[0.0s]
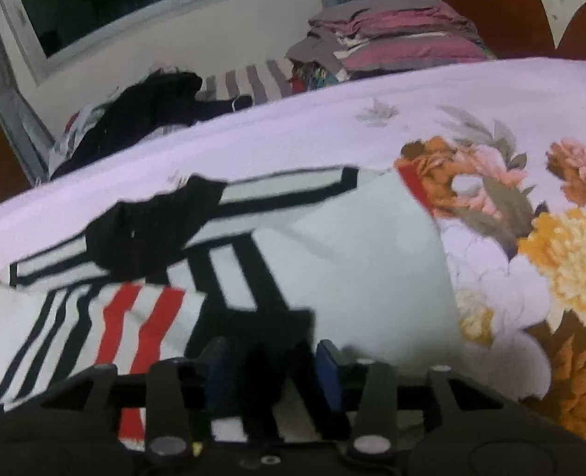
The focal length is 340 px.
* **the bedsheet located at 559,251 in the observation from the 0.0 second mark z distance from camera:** 20.4 centimetres.
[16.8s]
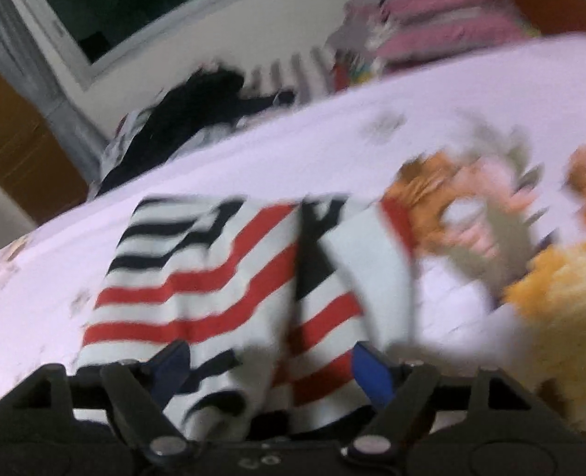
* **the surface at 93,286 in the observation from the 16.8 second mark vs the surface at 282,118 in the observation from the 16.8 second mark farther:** The surface at 282,118 in the observation from the 16.8 second mark.
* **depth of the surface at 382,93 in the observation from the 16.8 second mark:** 39.2 centimetres.
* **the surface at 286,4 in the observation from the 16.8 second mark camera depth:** 144.7 centimetres.
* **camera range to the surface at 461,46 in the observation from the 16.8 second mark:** 66.3 centimetres.
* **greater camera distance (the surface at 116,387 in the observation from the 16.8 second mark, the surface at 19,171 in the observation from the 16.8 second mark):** The surface at 19,171 in the observation from the 16.8 second mark.
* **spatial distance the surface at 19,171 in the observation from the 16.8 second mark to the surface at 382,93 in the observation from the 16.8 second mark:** 260.1 centimetres.
